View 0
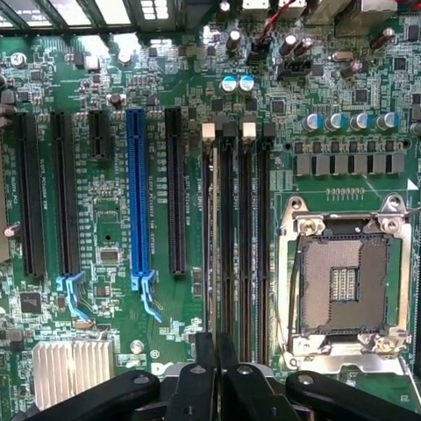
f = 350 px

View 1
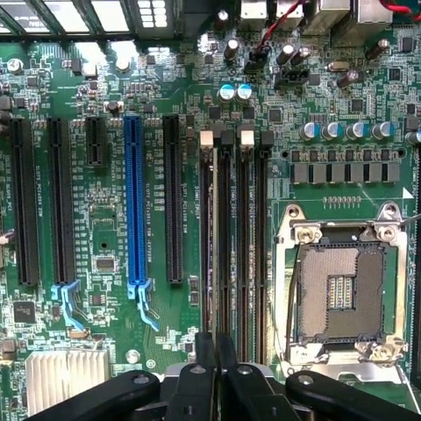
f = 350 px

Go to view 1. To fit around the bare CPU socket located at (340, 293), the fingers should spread 5.0 centimetres.
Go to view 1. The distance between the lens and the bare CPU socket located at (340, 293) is 19.9 centimetres.
